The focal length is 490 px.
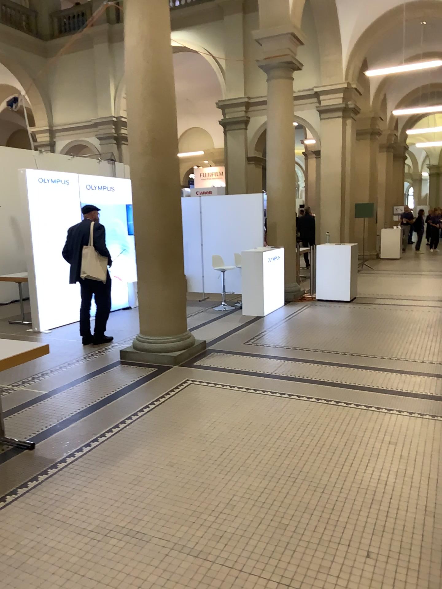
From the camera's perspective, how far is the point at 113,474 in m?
2.97

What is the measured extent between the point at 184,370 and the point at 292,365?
1.06 metres

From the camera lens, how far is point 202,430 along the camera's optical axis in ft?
11.7

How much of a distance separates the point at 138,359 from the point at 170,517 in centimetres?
256

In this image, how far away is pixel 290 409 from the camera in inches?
153

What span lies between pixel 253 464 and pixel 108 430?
3.85 ft

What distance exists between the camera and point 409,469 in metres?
2.93

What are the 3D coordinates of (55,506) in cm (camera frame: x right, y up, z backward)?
(-91, -116, -266)

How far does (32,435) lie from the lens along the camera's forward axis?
11.6 feet

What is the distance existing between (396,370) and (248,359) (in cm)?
142

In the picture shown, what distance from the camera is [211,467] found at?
3.02 m

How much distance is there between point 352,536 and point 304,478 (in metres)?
0.54

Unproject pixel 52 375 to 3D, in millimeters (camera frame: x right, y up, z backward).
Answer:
(-1674, -816, -4848)

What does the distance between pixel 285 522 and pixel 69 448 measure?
1609mm

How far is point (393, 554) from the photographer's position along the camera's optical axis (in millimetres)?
2213

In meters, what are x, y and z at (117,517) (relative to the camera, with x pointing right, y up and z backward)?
(-0.54, -1.17, -2.54)

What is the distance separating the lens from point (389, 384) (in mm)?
4266

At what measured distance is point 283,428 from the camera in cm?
356
